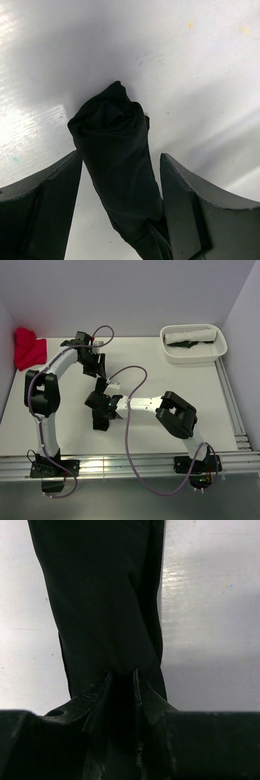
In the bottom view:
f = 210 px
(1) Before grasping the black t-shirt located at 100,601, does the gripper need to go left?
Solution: Yes
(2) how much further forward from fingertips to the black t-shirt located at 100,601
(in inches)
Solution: 0.8
